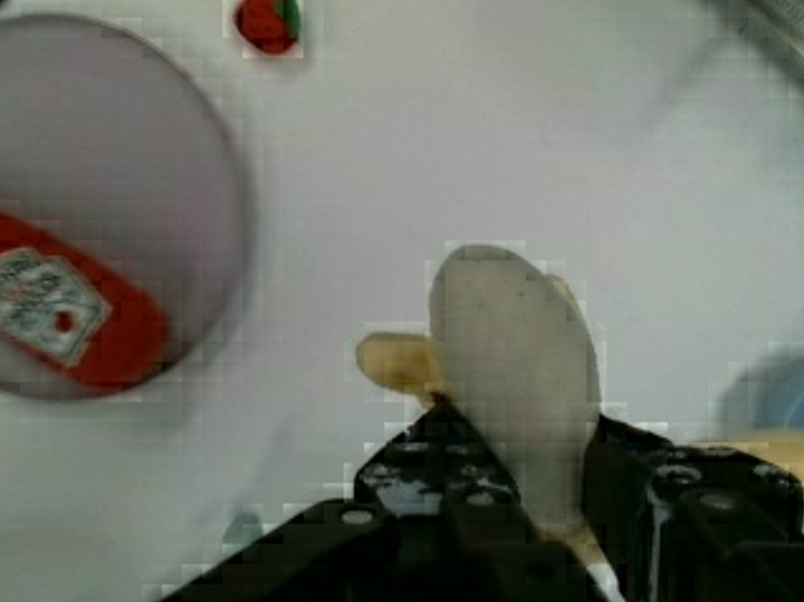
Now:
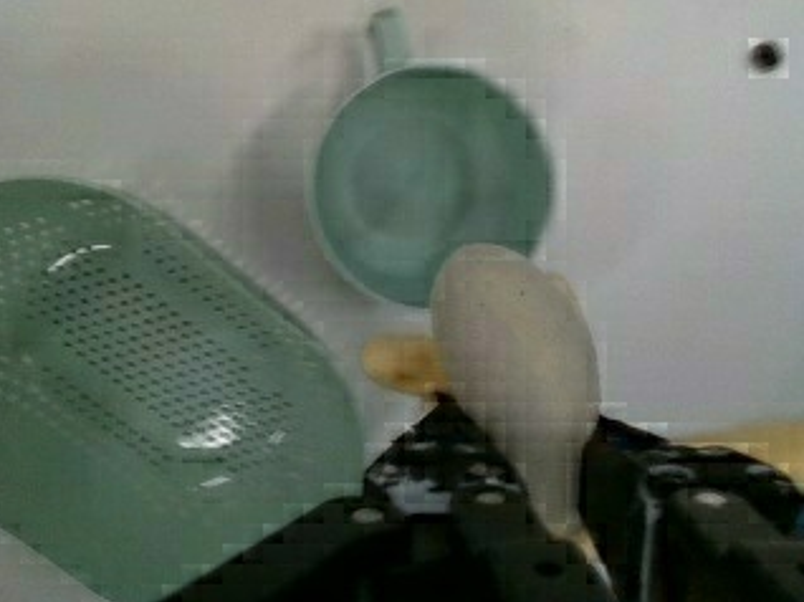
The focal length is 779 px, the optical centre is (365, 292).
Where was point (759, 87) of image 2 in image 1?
out of view
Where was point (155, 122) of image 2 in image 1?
out of view
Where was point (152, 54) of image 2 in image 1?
out of view
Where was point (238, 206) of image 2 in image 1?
out of view
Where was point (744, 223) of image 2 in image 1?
out of view
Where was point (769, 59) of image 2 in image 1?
out of view
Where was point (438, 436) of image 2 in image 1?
on the gripper
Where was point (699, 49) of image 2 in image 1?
out of view
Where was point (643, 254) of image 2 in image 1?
out of view
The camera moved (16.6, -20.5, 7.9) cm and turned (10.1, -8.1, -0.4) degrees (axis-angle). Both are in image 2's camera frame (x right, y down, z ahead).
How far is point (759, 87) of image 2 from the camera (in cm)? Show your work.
In image 1: out of view, so can't triangulate
Estimated depth: about 46.7 cm
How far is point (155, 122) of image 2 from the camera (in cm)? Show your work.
In image 1: out of view, so can't triangulate
Estimated depth: about 43.7 cm
